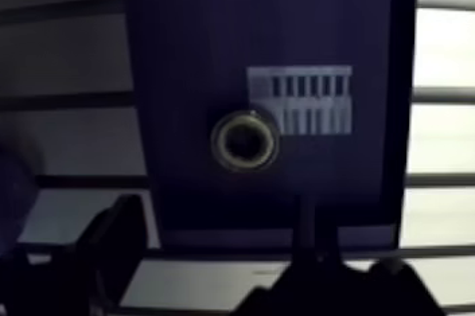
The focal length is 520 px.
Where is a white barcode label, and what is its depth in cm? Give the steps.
Position in the image: (303, 93)
Edges: (250, 100), (351, 100)
Size in pixels = 351 - 250 = 101 px
Real size ≈ 5.0 cm
Depth = focal length * real size / size in pixels = 520 * 5.0 / 101 = 25.7 cm
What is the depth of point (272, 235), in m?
0.263
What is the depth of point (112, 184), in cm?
28.4
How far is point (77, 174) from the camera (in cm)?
27.6
